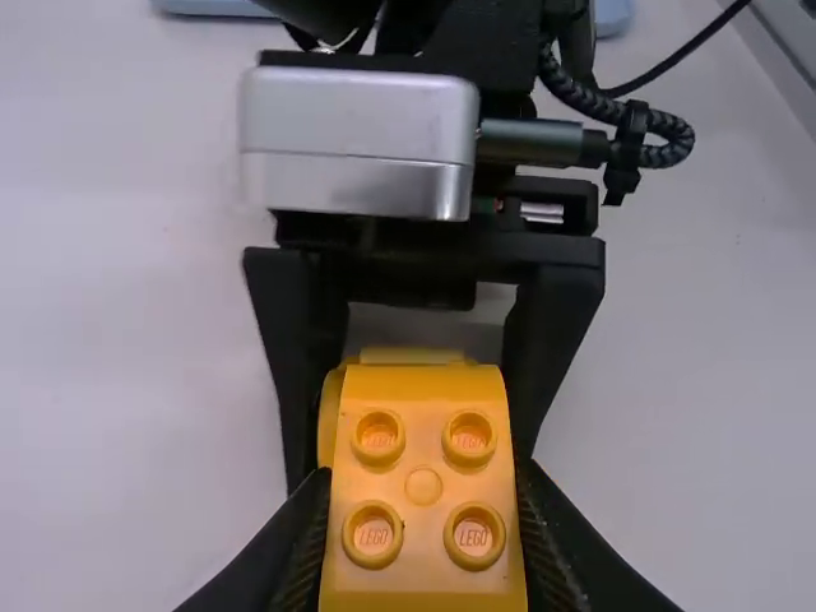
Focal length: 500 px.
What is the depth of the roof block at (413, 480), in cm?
8.6
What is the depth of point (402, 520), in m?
0.081
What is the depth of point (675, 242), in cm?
24.4
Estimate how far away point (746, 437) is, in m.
0.181
